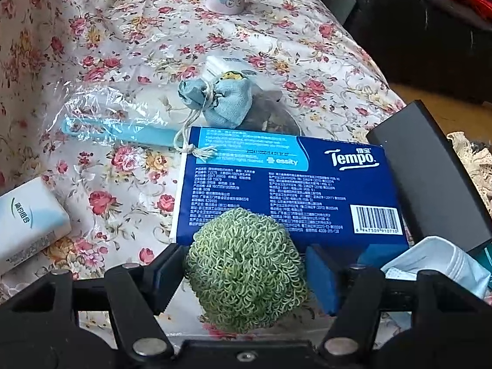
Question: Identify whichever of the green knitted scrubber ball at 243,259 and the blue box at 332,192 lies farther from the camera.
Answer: the blue box

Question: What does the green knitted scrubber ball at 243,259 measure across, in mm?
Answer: approx. 44 mm

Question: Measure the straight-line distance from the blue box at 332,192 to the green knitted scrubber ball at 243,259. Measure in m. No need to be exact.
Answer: approx. 0.10 m

